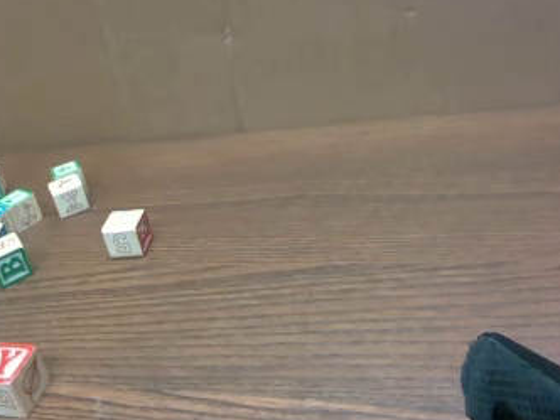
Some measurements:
- lateral gap to the letter cube at (2, 253): 170 mm left.
- lateral correction for the T-lettered cube at (127, 228): Left.
- viewer distance to the letter cube at (2, 253): 458 mm.
- fingertip plane to the T-lettered cube at (127, 228): 317 mm.
